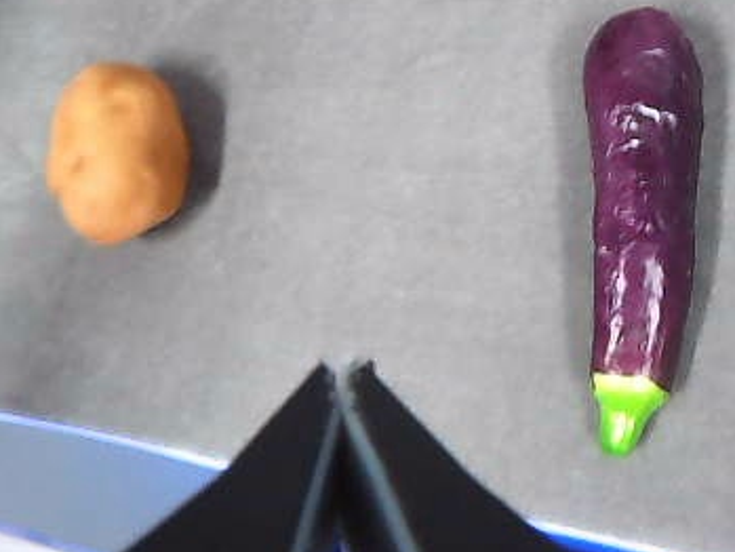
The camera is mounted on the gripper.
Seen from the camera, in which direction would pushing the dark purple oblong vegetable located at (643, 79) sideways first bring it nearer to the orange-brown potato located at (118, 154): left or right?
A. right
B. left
B
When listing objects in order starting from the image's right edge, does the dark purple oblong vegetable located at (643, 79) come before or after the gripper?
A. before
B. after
A
